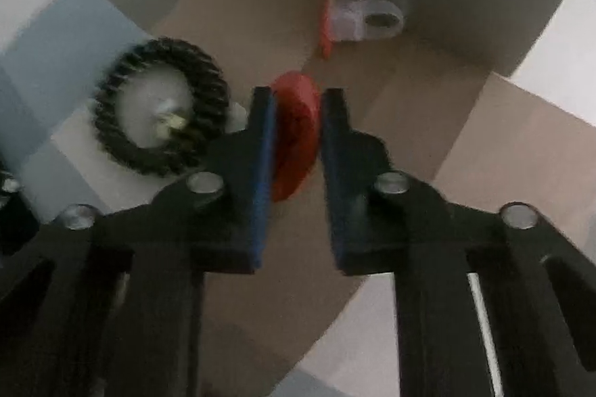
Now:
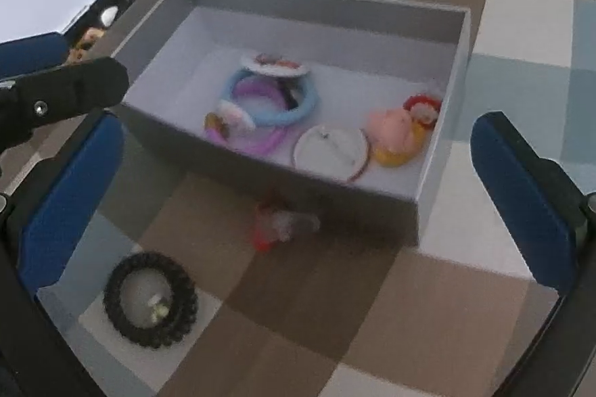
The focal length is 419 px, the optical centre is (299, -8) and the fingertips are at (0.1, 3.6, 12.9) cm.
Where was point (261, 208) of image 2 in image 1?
out of view
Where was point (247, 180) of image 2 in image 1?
out of view
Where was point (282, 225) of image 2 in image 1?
[359, 17]
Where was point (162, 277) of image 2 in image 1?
[181, 78]
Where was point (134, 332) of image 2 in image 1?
[131, 151]
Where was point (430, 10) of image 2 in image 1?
out of view
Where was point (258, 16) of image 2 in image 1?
out of view
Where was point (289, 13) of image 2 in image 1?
out of view
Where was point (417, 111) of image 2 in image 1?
out of view
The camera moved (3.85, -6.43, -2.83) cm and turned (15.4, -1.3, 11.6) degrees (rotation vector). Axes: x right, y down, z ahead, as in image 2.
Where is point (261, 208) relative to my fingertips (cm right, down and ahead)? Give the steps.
Match in image 1: out of view, so can't triangulate
Estimated depth ≈ 18.1 cm
Right of the camera ≈ -1.8 cm
Down from the camera ≈ 10.4 cm
From the fingertips = (right, down, depth) - fingertips = (-1.8, 10.4, 18.1) - (0.1, 3.6, 12.9) = (-1.9, 6.8, 5.2) cm
Between the fingers? no
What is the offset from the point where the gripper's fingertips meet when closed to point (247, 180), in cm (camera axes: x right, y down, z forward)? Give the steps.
Match in image 1: out of view, so can't triangulate
Estimated depth ≈ 17.8 cm
Right of the camera ≈ -2.4 cm
Down from the camera ≈ 8.6 cm
From the fingertips = (right, down, depth) - fingertips = (-2.4, 8.6, 17.8) - (0.1, 3.6, 12.9) = (-2.5, 5.0, 4.9) cm
Between the fingers? no
